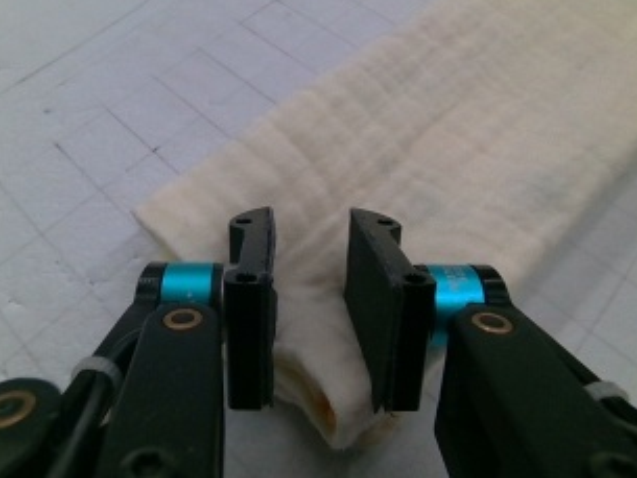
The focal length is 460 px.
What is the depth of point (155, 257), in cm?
10.9
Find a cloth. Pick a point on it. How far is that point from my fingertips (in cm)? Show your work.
Where the fingertips would meet: at (305, 257), depth ≈ 11.4 cm
Cloth: at (475, 128), depth ≈ 14.1 cm
Ahead = object depth − fingertip depth = 14.1 − 11.4 = 2.7 cm
Right of the fingertips ≈ 5.5 cm
Down from the fingertips ≈ -3.8 cm
Total distance = √(ahead² + right² + down²) = √(2.7² + 5.5² + (-3.8)²) = 7.2 cm
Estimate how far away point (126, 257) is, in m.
0.12
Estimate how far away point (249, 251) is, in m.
0.08
